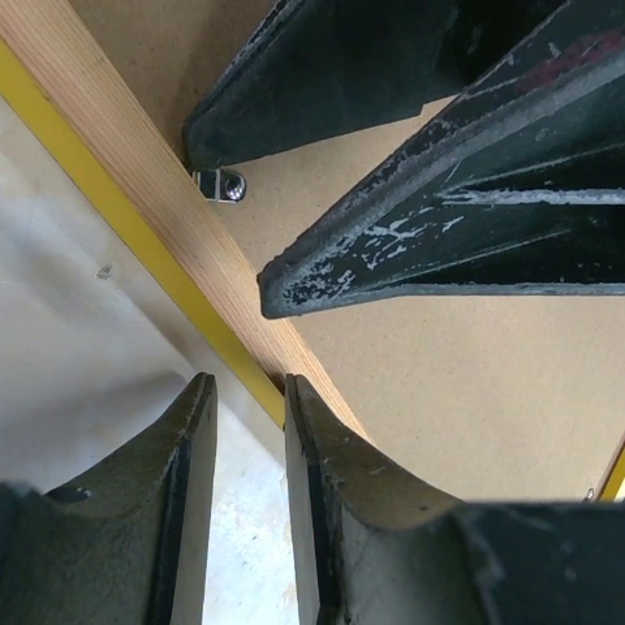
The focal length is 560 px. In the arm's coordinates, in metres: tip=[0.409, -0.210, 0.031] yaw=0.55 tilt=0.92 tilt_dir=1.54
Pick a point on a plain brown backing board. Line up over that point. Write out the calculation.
Plain brown backing board: pixel (494, 384)
Where the gripper would land: (242, 382)
Gap right in the picture ≈ 0.142 m
Gap up in the picture ≈ -0.025 m
Picture right, in the arm's axes = (cos(yaw), sin(yaw)) = (cos(0.55), sin(0.55)) = (0.853, 0.523)
Picture up, in the arm's axes = (-sin(yaw), cos(yaw)) = (-0.523, 0.853)
Move = gap right × picture right + gap up × picture up = 0.142 × (0.853, 0.523) + (-0.025) × (-0.523, 0.853) = (0.134, 0.053) m
New position = tip + move = (0.409, -0.210) + (0.134, 0.053) = (0.543, -0.157) m
Distance to move = √(0.134² + 0.053²) = 0.144 m
Lined up before the move (within 0.02 m)? 0.144 ≥ 0.02, so no
